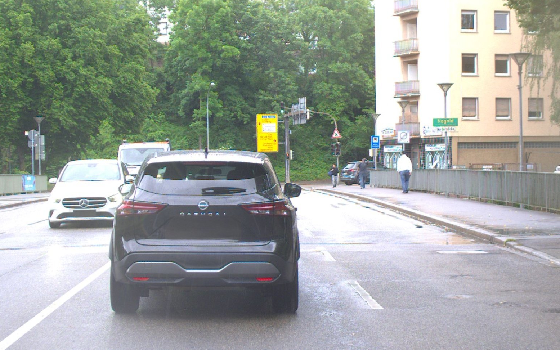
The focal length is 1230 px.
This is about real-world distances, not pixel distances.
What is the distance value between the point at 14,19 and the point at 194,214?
70.2m

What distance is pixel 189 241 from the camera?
36.2ft

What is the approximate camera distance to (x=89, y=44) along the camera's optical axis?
7961 cm

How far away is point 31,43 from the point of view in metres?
79.1

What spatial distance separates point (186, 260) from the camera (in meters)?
11.0

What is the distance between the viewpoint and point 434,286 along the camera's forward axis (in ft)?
49.8

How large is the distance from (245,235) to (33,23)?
226 feet

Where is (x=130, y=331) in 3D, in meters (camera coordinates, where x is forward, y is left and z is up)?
(10.97, 1.33, -1.39)

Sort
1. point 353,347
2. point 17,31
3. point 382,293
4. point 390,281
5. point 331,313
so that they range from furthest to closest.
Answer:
1. point 17,31
2. point 390,281
3. point 382,293
4. point 331,313
5. point 353,347

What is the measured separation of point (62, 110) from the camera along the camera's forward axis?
79.0 metres

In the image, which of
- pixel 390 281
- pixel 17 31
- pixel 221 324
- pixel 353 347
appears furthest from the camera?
pixel 17 31

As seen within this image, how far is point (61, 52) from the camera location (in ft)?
258

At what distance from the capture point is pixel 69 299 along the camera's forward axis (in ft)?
43.5

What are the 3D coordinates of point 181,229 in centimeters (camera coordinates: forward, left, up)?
(1077, 86, -47)

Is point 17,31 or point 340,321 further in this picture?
point 17,31

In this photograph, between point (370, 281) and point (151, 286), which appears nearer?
point (151, 286)

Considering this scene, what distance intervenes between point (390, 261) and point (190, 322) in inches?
307

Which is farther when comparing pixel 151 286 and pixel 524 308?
pixel 524 308

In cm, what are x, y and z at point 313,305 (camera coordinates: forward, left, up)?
(1294, -35, -136)

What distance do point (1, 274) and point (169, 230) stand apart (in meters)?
6.12

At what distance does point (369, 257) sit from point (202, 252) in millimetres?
8553

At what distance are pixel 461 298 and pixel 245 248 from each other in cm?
360

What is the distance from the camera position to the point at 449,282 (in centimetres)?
1552
